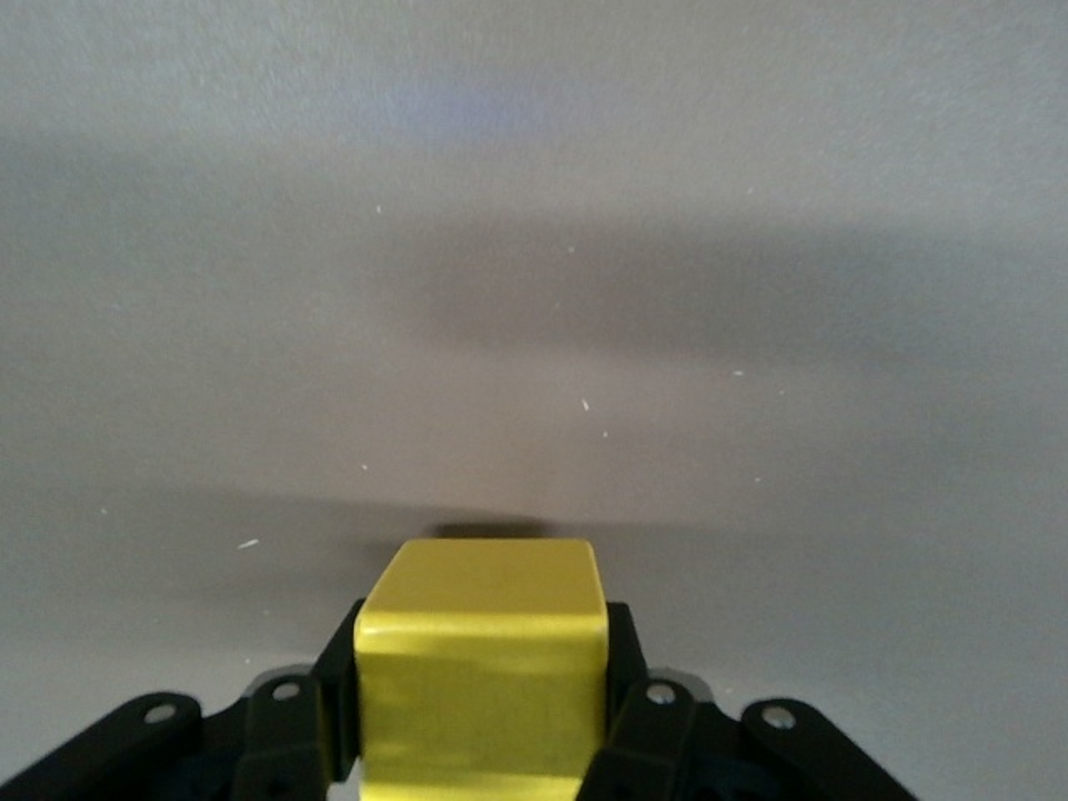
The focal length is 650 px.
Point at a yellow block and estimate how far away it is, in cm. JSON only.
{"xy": [479, 641], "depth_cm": 12.5}
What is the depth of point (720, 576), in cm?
19.2
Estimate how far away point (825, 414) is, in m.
0.174
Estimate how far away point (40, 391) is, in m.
0.166
